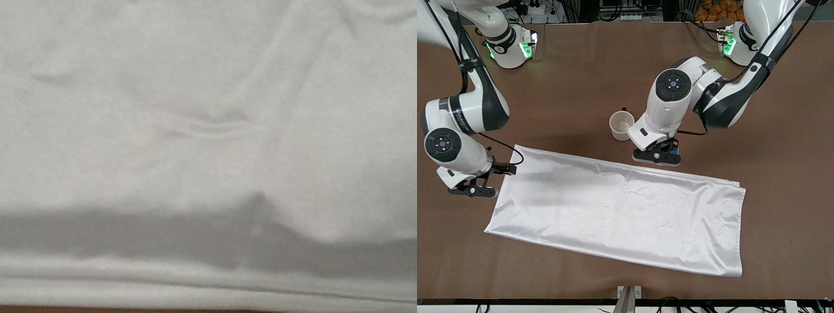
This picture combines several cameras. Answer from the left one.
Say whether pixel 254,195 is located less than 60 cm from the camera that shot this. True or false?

True

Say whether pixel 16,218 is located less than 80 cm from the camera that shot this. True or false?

True

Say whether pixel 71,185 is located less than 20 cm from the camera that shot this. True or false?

False

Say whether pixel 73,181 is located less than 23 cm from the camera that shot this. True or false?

False

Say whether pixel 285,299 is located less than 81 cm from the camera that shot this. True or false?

True

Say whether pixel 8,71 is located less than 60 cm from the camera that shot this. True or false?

True

